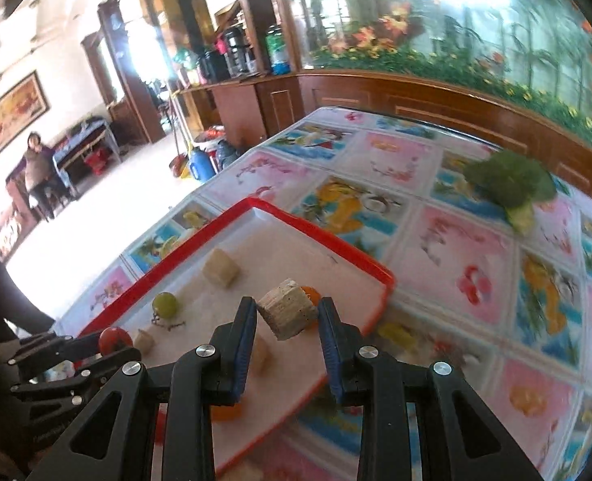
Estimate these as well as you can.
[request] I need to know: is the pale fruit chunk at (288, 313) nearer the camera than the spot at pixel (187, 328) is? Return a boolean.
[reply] true
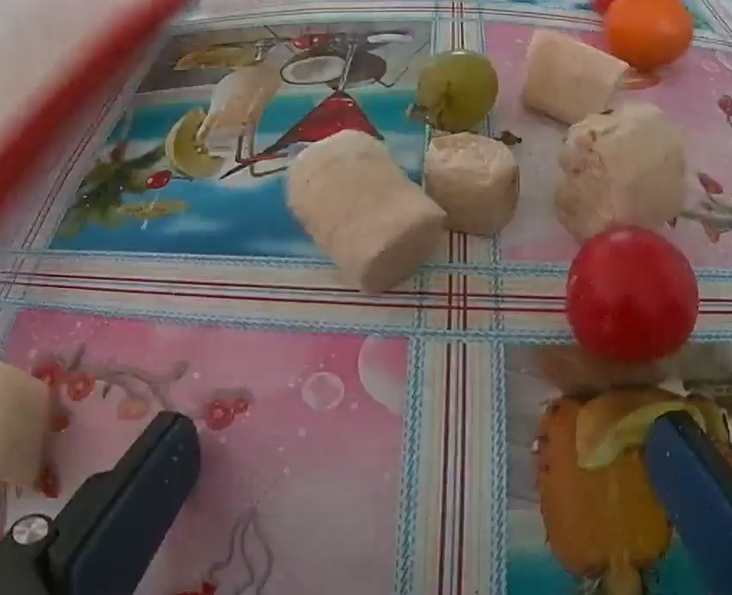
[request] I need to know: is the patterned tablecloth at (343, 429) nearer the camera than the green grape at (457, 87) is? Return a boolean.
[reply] true
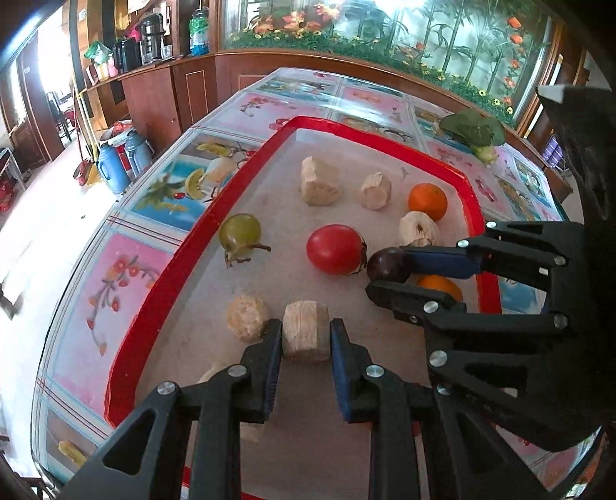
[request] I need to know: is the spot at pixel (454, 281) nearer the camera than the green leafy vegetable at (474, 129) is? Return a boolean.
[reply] true
